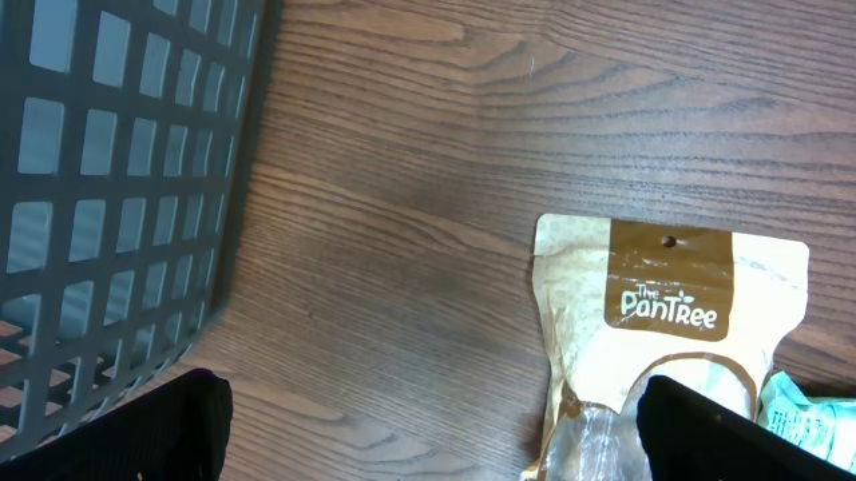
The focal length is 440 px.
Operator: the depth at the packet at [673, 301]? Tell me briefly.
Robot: Looks like 246 millimeters.
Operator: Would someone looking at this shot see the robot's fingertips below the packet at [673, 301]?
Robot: Yes.
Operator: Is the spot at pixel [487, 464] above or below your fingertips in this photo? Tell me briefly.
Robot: In the photo, the spot at pixel [487, 464] is below the fingertips.
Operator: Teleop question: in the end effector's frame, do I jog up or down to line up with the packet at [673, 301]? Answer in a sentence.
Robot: Move down.
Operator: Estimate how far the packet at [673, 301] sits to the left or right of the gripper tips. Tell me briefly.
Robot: About 139 millimeters right, I think.
